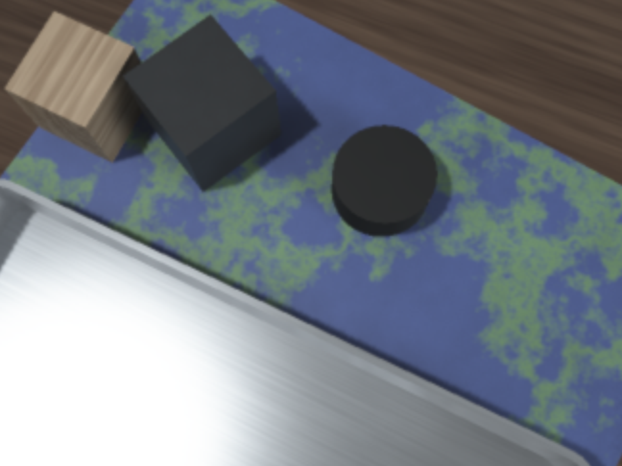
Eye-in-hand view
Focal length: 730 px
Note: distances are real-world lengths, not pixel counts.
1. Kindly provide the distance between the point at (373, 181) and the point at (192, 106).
3.7 inches
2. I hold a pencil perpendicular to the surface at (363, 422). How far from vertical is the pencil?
0 degrees
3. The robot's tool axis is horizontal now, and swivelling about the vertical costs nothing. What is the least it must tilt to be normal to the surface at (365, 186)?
90 degrees
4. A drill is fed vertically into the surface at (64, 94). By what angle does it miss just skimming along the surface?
90 degrees
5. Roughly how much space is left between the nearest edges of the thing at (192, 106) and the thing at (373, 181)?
1.4 inches
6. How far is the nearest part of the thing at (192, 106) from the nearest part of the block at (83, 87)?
0.2 inches
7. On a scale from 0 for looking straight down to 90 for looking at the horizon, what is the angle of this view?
15 degrees
